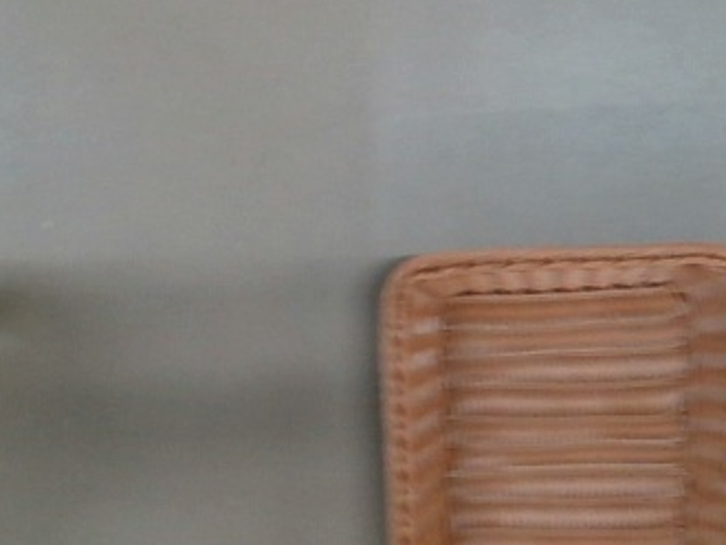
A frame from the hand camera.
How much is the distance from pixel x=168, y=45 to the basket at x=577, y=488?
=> Approximately 43.0 cm.
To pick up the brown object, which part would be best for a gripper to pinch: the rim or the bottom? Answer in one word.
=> Rim
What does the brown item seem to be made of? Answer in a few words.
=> Woven wicker or wicker-like plastic
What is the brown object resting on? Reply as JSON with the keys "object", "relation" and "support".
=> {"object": "brown basket", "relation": "on", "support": "plain grey surface"}
